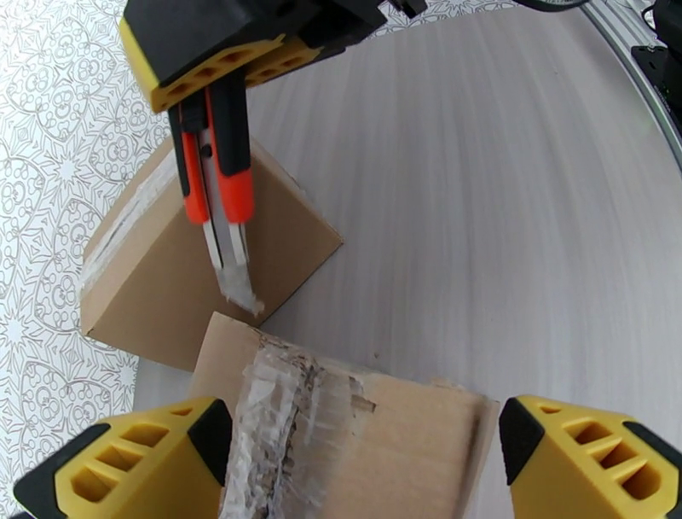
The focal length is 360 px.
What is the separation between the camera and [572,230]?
0.867 ft

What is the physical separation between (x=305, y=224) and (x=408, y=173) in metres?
0.12

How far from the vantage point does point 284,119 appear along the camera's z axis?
51.0 centimetres

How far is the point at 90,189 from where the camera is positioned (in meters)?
0.42

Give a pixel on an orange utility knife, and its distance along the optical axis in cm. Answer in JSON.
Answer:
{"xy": [220, 179], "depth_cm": 11.8}

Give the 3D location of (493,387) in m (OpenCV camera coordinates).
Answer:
(0.099, 0.104, 0.243)

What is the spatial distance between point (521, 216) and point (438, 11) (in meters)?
0.44

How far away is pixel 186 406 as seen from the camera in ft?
0.25

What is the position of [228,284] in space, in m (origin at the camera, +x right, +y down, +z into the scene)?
(-0.056, 0.015, 0.143)

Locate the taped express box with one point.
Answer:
(409, 435)

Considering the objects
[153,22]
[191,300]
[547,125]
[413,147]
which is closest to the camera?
[153,22]

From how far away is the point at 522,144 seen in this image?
32.0cm

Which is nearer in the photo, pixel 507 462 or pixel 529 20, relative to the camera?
pixel 507 462

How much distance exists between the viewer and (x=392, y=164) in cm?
37.8

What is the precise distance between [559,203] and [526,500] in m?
0.27

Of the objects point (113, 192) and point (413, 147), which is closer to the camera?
point (413, 147)

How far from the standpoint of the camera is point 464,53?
41.5 cm

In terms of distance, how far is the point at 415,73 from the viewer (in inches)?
17.01

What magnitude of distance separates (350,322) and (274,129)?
1.099 ft
